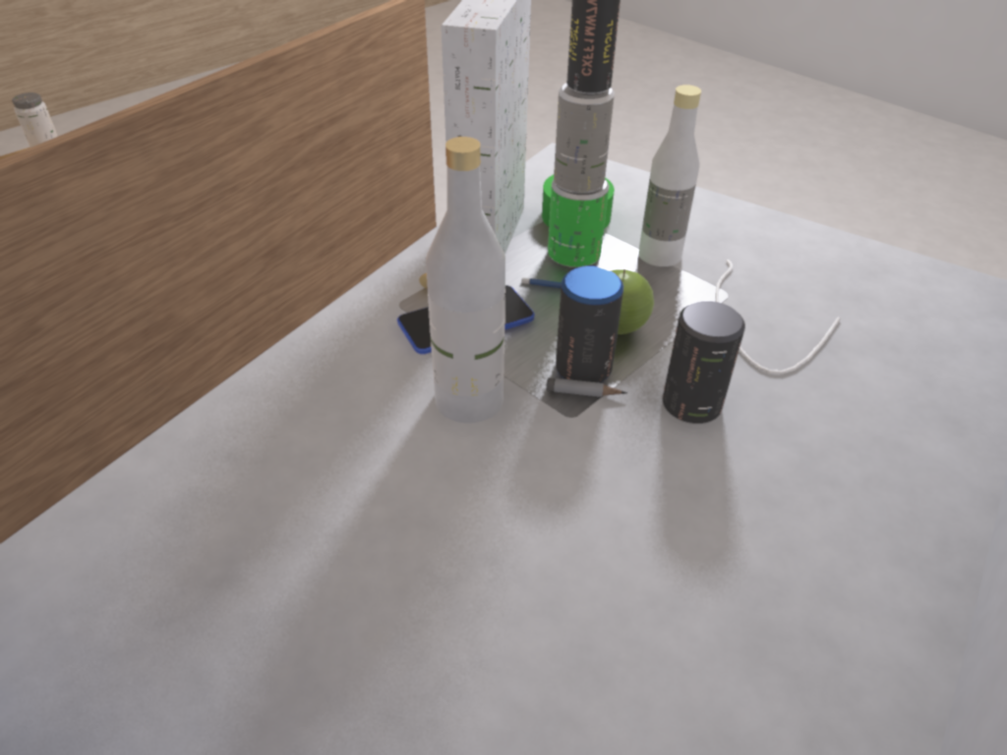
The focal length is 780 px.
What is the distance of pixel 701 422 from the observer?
838 millimetres

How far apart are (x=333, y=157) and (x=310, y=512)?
73.5 centimetres

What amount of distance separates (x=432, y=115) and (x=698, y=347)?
2.523 m

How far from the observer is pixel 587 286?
0.820 metres

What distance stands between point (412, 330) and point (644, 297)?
0.912 feet

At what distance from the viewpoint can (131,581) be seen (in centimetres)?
69.3

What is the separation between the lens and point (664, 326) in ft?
3.171

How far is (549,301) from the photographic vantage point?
1.002 meters

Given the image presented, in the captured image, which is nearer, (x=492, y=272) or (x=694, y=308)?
(x=492, y=272)

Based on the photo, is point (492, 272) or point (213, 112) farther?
point (213, 112)

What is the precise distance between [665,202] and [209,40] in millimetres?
2954

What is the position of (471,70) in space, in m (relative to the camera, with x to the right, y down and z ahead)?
(-0.035, -0.335, 0.853)

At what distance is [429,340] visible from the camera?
0.929 m

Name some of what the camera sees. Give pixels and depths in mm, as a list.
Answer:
- marker (580, 387): 865 mm

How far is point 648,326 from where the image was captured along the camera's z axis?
3.169ft

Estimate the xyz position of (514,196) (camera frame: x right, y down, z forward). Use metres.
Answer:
(0.016, -0.250, 1.080)

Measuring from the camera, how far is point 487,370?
0.798 meters

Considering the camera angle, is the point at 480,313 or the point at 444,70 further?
the point at 444,70
